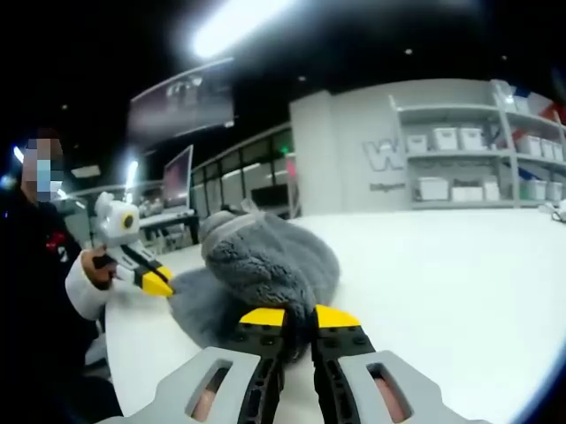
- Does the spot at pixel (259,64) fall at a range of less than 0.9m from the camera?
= No
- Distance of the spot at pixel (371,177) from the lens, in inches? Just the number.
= 98.7
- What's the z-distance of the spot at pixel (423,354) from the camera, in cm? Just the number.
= 10.1
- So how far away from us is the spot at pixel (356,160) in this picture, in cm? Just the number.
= 257.0
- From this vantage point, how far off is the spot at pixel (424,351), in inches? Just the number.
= 4.1
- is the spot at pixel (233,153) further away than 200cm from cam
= Yes
